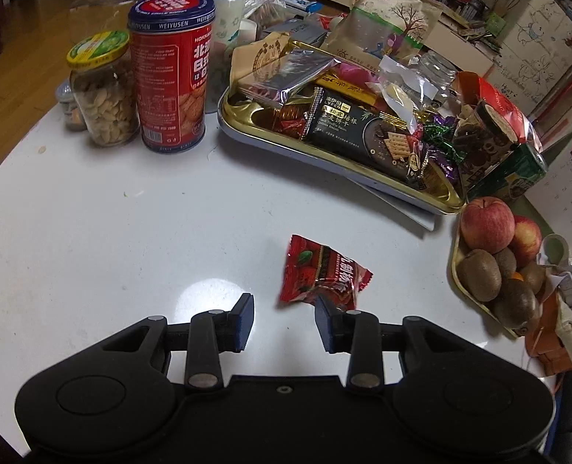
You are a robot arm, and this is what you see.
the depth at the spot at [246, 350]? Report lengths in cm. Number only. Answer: 20.5
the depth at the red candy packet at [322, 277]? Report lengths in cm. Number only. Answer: 21.5
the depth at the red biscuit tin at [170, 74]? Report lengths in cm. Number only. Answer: 18.5
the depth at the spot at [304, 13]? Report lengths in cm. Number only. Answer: 49.1
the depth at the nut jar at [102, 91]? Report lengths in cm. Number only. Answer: 19.0
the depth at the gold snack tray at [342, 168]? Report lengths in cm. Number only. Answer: 25.9
